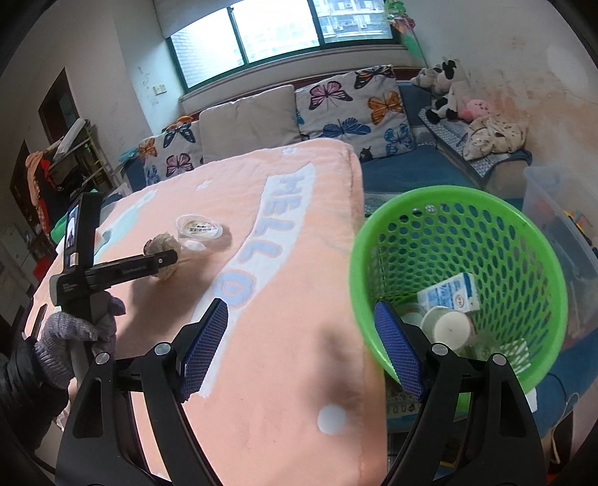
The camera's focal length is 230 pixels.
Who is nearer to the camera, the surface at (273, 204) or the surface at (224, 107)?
the surface at (273, 204)

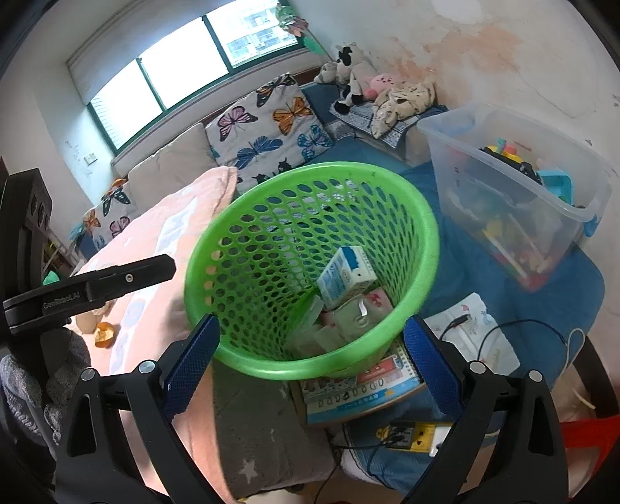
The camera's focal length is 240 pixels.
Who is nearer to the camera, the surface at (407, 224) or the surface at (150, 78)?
the surface at (407, 224)

